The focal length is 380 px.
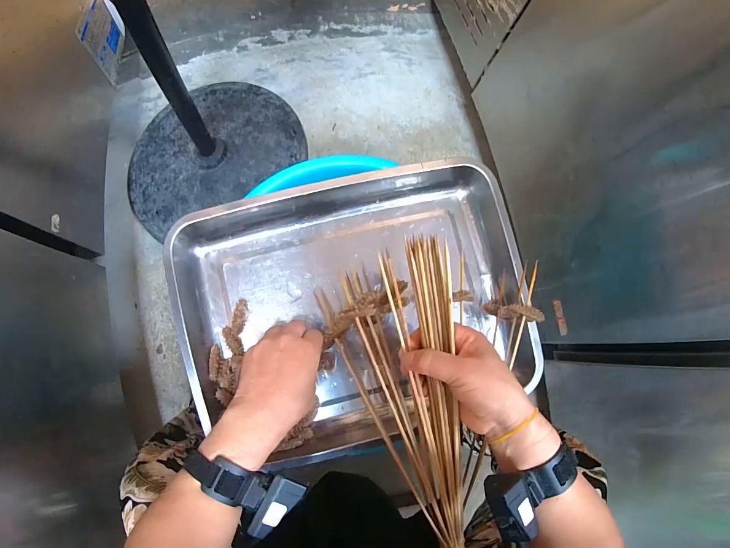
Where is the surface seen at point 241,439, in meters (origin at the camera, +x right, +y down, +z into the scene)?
(-0.100, 0.131, 0.272)

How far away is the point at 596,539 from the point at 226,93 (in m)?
1.00

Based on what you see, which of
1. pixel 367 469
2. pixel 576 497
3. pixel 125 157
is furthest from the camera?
pixel 125 157

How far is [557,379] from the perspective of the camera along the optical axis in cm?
66.0

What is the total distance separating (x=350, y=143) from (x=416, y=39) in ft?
1.38

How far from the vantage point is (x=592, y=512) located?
232mm

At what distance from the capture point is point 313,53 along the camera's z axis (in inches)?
34.04

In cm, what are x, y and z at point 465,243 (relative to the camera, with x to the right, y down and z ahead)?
(12.4, -3.8, 45.9)

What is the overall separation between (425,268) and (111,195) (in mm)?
782

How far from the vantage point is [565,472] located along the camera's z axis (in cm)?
25.0

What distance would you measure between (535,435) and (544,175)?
1.504 feet

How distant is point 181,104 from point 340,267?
0.41m

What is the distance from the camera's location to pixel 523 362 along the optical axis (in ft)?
1.37

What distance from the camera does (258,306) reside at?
420 millimetres

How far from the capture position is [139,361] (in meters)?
0.68

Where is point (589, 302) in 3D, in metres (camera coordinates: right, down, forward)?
(0.348, 0.042, 0.513)

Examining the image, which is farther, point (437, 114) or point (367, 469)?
point (437, 114)

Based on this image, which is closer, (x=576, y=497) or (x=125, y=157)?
(x=576, y=497)

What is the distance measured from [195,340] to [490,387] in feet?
0.99

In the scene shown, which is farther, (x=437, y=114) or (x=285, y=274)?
(x=437, y=114)

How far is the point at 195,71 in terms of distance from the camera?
80.6 centimetres

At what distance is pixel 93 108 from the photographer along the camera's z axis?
1.734 feet

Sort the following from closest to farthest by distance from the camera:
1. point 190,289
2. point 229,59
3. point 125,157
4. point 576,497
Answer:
point 576,497 → point 190,289 → point 125,157 → point 229,59
